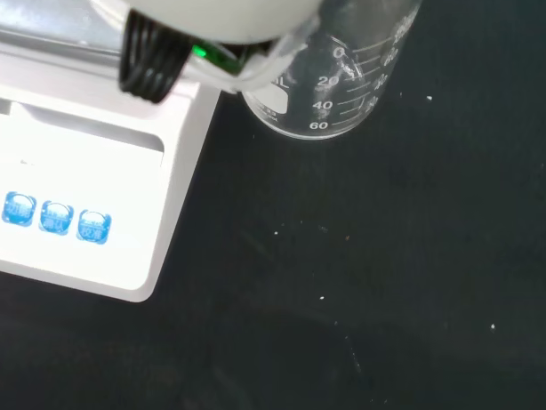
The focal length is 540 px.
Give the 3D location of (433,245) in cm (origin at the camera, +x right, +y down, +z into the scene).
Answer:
(8.2, 2.1, 27.9)

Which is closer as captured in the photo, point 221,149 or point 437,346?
point 437,346

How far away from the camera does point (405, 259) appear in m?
0.27

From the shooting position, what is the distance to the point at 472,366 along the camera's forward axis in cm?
25.2

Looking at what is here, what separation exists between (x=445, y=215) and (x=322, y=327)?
9.3 centimetres

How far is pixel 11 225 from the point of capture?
23.0 centimetres

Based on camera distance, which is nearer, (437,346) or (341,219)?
(437,346)

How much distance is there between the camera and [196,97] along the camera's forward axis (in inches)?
9.64

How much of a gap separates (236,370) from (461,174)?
0.16m

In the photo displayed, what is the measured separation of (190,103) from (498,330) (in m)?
0.18

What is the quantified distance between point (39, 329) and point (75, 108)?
0.319 feet

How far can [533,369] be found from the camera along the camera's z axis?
25.5cm

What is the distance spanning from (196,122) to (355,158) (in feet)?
0.31

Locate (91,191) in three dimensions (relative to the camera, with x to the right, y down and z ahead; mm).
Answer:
(-77, -6, 232)

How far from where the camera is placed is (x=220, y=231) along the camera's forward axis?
0.27 m

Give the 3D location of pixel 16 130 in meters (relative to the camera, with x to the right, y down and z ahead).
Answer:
(-0.109, -0.032, 0.233)

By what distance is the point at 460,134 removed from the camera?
1.034 feet

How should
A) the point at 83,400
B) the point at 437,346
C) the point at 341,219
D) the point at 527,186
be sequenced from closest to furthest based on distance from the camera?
1. the point at 83,400
2. the point at 437,346
3. the point at 341,219
4. the point at 527,186

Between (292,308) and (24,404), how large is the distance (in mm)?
120

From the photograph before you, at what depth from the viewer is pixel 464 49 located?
13.69 inches

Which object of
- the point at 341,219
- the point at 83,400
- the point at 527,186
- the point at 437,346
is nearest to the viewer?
the point at 83,400

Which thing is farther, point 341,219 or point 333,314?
point 341,219

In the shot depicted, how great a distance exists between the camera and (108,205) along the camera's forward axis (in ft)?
0.76
